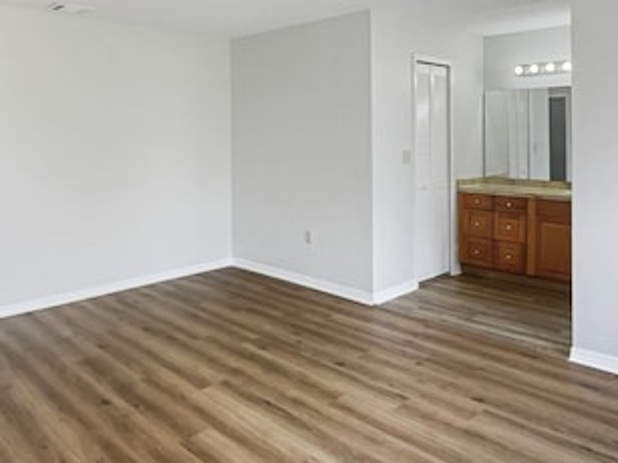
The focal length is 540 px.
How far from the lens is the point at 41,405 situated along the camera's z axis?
2972 mm

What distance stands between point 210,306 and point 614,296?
292 centimetres

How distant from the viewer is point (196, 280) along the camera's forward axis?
5321 millimetres

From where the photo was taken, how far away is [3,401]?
3013mm

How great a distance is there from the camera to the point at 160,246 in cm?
529

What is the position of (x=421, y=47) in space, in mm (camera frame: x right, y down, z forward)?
(1026, -1698, 4730)

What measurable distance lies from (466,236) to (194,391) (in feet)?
10.7

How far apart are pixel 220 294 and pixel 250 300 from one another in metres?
0.33

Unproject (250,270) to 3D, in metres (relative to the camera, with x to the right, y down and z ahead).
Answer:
(-0.61, 0.37, 5.64)

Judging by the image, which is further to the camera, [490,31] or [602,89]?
[490,31]

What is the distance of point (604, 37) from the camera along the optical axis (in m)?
3.05

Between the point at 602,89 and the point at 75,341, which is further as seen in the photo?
the point at 75,341

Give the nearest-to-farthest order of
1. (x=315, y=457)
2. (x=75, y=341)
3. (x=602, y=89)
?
(x=315, y=457)
(x=602, y=89)
(x=75, y=341)

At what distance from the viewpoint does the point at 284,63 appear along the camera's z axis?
4968 millimetres

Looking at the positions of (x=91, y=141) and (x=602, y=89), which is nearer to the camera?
(x=602, y=89)

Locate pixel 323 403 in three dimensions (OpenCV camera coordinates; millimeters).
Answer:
(71, 878, 2972)

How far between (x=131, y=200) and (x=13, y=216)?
1.02m

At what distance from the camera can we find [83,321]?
4239mm

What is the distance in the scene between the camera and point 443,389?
3.11 m

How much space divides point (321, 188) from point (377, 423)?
96.1 inches

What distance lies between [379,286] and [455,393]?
1612mm

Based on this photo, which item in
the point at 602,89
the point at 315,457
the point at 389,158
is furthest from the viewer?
the point at 389,158

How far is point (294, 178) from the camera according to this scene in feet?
16.6
